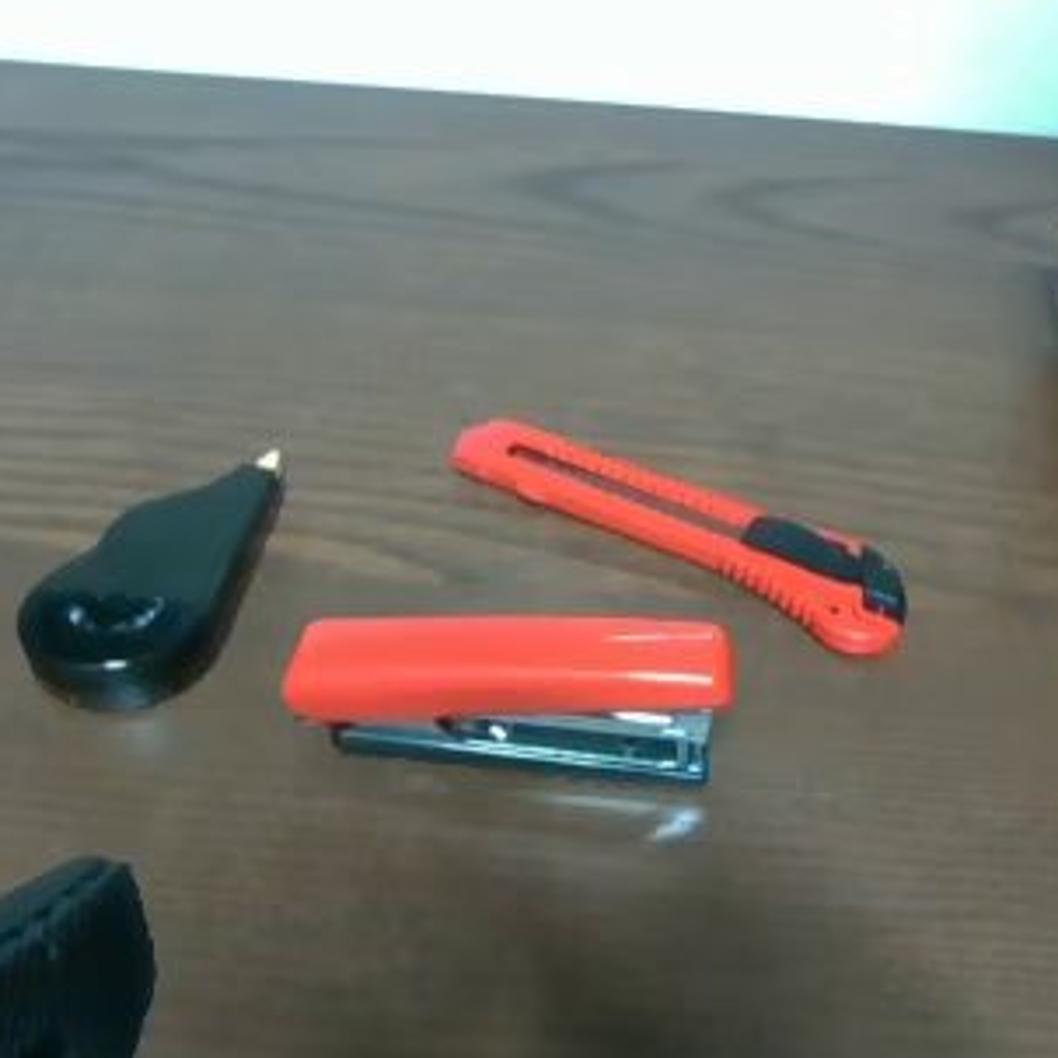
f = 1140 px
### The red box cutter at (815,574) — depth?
approximately 31.9 cm

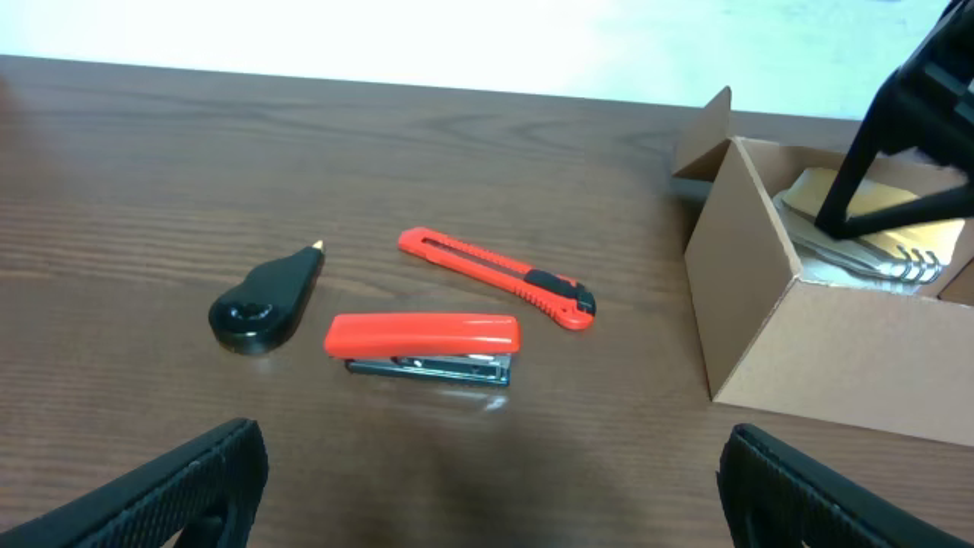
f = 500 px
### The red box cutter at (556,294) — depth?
approximately 32.0 cm

